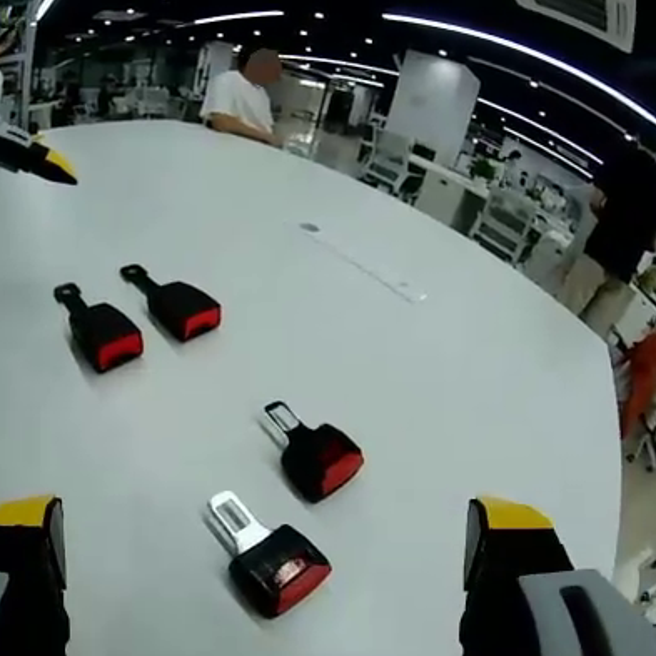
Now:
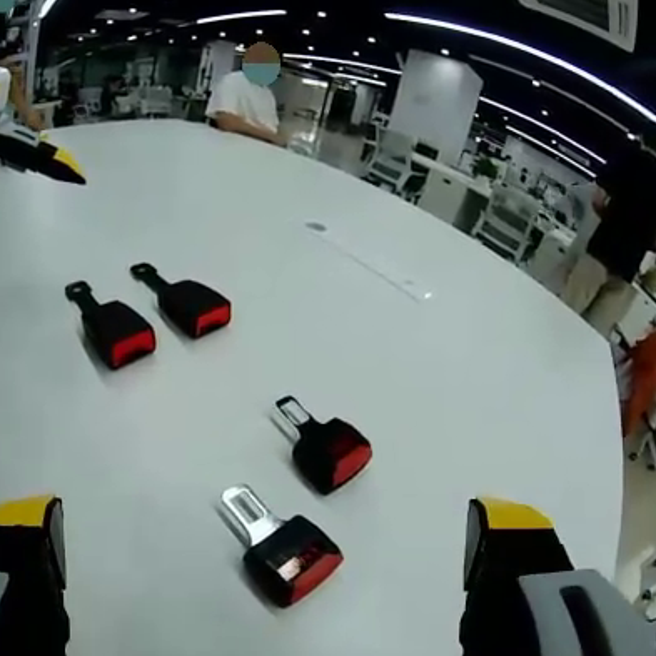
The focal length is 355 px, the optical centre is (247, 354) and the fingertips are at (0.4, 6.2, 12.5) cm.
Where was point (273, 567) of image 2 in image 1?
[258, 577]
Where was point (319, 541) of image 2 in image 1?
[307, 551]
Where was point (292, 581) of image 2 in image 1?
[279, 591]
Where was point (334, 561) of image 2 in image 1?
[322, 572]
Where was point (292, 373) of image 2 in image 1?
[283, 375]
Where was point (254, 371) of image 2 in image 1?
[243, 374]
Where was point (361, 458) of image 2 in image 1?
[351, 465]
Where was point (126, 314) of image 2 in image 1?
[114, 317]
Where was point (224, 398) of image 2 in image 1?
[212, 402]
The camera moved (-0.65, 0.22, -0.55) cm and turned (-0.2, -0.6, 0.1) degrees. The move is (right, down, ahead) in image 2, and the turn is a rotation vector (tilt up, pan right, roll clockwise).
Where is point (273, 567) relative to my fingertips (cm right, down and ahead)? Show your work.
Match in image 1: (258, 577)
Lens distortion: too large to triangulate
Depth ≈ 18.4 cm
Right of the camera ≈ 1.5 cm
Down from the camera ≈ 12.7 cm
Offset = (right, down, depth) - fingertips = (1.5, 12.7, 18.4) - (0.4, 6.2, 12.5) = (1.1, 6.5, 5.9) cm
Would the fingertips close on that exact spot? no
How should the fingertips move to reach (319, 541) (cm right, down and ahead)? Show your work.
Match in image 1: (307, 551)
Lens distortion: too large to triangulate
Depth ≈ 19.7 cm
Right of the camera ≈ 4.5 cm
Down from the camera ≈ 11.7 cm
Offset = (right, down, depth) - fingertips = (4.5, 11.7, 19.7) - (0.4, 6.2, 12.5) = (4.1, 5.5, 7.2) cm
Would the fingertips close on that exact spot? no
